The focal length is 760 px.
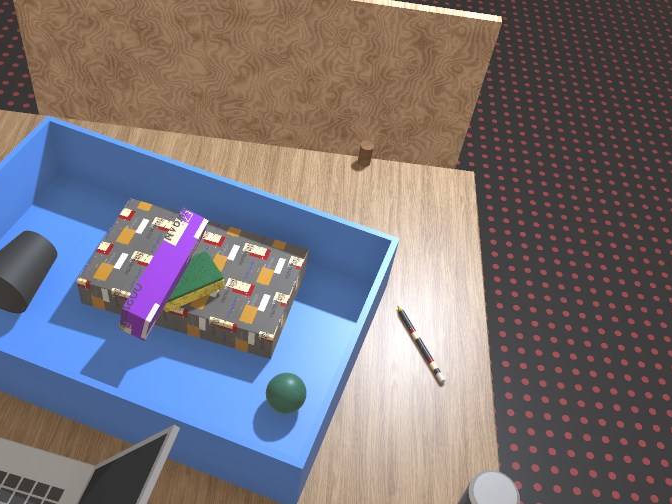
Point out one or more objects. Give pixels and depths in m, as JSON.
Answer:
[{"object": "cup", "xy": [17, 270], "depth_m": 1.084}, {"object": "cylinder", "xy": [365, 153], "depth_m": 1.400}, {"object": "box", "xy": [162, 274], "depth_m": 0.996}, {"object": "ball", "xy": [286, 393], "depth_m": 1.036}]

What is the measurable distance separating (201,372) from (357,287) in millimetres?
288

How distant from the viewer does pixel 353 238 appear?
117.8 cm

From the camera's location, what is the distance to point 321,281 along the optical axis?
4.051 ft

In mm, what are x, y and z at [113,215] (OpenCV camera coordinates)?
(-368, -60, 1273)

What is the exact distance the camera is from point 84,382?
0.942 metres

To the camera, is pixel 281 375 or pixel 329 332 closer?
pixel 281 375

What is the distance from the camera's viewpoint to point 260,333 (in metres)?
1.089

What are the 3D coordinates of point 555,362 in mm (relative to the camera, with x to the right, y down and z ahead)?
(573, 289, 1983)

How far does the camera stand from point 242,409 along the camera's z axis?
1072 mm

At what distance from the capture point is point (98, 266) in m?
1.132

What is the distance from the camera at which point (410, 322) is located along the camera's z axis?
1195mm

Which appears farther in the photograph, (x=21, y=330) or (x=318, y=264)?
(x=318, y=264)

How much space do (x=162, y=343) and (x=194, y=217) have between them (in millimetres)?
209

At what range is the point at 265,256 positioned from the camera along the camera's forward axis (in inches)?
46.50

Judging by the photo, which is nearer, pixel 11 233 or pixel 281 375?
pixel 281 375

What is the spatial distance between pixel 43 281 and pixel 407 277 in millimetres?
571

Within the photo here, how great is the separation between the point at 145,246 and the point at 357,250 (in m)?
0.324
